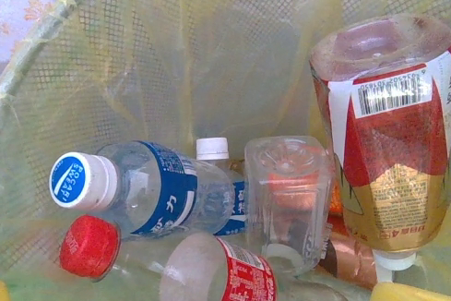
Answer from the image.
If some code reports x(the blue-capped bottle located at x=134, y=192) > x(the red-and-gold labelled bottle located at x=387, y=129) for this photo, which way across the image, left or right, does its x-axis run? -> Left.
If you crop this photo a little at a time from the top edge, which of the red cap located at x=89, y=244 or the yellow-green liner gets cut off first? -> The yellow-green liner.
If you number the objects in this photo along a horizontal line so that the yellow-green liner gets a larger number than the red cap located at x=89, y=244, do you start counting from the left or right? -> Left.
To line the red-and-gold labelled bottle located at x=387, y=129 up horizontally with the yellow-green liner in the image, which way should it not slide, left or right? -> Right.
Reading this photo left to right like a line of text, which comes first, the red-labelled bottle located at x=221, y=291 or the blue-capped bottle located at x=134, y=192? -> The blue-capped bottle.
